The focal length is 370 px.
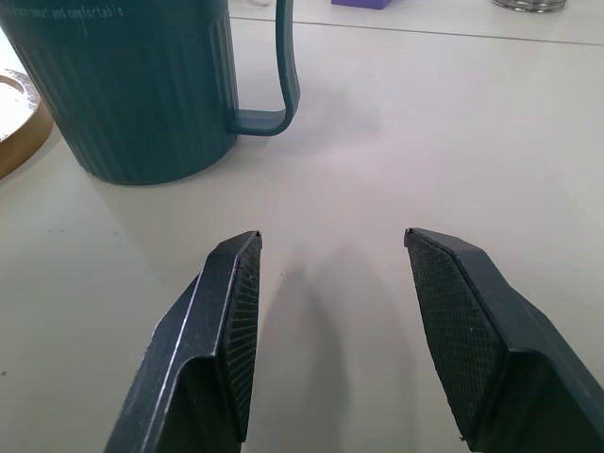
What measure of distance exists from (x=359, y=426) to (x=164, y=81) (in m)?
0.130

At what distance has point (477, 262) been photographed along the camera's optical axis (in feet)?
0.238

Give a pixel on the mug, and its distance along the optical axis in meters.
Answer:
(142, 85), 0.133 meters

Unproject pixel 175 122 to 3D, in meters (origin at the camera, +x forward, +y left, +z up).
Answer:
(0.148, 0.049, 0.042)

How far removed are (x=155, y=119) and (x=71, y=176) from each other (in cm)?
6.2

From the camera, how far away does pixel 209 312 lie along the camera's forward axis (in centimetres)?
6.4

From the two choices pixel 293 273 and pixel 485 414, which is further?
pixel 293 273

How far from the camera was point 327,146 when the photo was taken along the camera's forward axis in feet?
0.598

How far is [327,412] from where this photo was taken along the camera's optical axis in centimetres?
9.9

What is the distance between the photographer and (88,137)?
5.81 inches

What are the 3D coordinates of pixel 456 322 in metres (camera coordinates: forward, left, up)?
(0.071, -0.030, -0.018)

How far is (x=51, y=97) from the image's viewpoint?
14.0cm

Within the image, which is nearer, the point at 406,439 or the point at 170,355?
the point at 170,355

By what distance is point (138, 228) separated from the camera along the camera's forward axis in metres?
0.149

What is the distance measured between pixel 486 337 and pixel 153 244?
120 millimetres

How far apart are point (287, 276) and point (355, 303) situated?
2.5cm

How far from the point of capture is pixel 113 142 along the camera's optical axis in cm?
14.7
